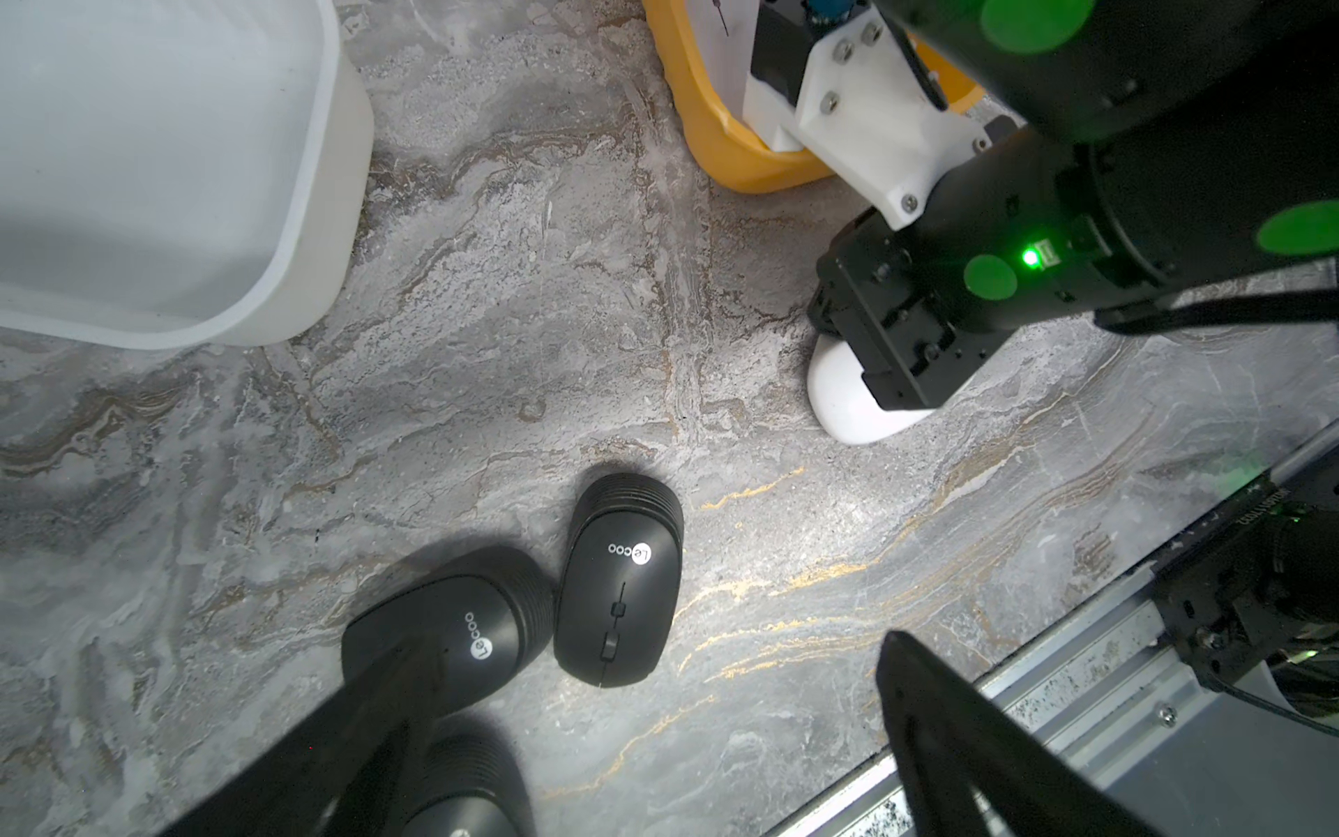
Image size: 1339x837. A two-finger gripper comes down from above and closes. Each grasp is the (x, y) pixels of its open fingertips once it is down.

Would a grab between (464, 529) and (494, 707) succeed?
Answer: Yes

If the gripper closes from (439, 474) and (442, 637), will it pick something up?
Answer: No

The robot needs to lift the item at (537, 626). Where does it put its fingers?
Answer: [[540, 516], [551, 698]]

